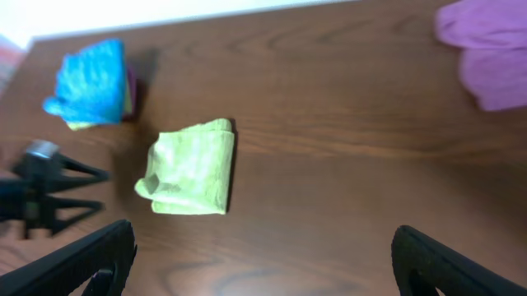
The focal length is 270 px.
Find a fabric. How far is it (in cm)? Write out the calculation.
Location: (184, 183)
Endpoints: (178, 213), (189, 127)
Apparent span = √((189 - 178)² + (213 - 127)²) = 87 px
Actual span ≈ 15.7 cm
Depth = focal length · actual span / apparent span = 270 · 15.7 / 87 = 48.7 cm
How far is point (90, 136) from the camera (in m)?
0.597
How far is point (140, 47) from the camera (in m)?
0.678
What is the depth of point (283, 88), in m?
0.504
